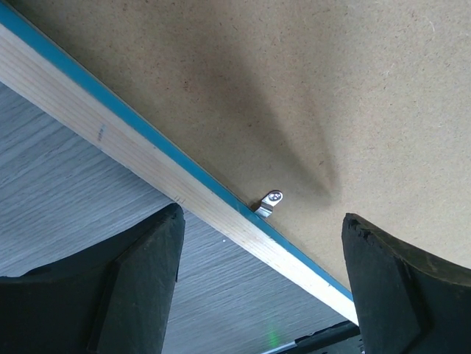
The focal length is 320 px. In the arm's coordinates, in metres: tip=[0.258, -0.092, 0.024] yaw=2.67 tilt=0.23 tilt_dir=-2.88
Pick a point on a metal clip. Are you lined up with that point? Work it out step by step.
Metal clip: pixel (274, 197)
Going straight down, the gripper lands at: (260, 200)
Error right in the image: about 0.006 m
Error up in the image: about 0.001 m
Image right, in the arm's axes = (cos(yaw), sin(yaw)) = (cos(2.67), sin(2.67)) = (-0.891, 0.454)
Image up, in the arm's axes = (-sin(yaw), cos(yaw)) = (-0.454, -0.891)
Move = error right * image right + error up * image up = 0.006 * (-0.891, 0.454) + 0.001 * (-0.454, -0.891) = (-0.006, 0.002) m
New position = tip + move = (0.258, -0.092) + (-0.006, 0.002) = (0.252, -0.090) m
Distance to move = sqrt((-0.006)^2 + 0.002^2) = 0.006 m
Lined up (within 0.02 m)? 0.006 < 0.02, so yes
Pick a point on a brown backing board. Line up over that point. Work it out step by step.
Brown backing board: pixel (393, 108)
Going straight down, the gripper lands at: (260, 200)
Error right in the image: about 0.057 m
Error up in the image: about 0.047 m
Image right, in the arm's axes = (cos(yaw), sin(yaw)) = (cos(2.67), sin(2.67)) = (-0.891, 0.454)
Image up, in the arm's axes = (-sin(yaw), cos(yaw)) = (-0.454, -0.891)
Move = error right * image right + error up * image up = 0.057 * (-0.891, 0.454) + 0.047 * (-0.454, -0.891) = (-0.072, -0.016) m
New position = tip + move = (0.258, -0.092) + (-0.072, -0.016) = (0.186, -0.108) m
Distance to move = sqrt((-0.072)^2 + (-0.016)^2) = 0.074 m
Lined up to begin with (within 0.02 m)? 0.074 >= 0.02, so no
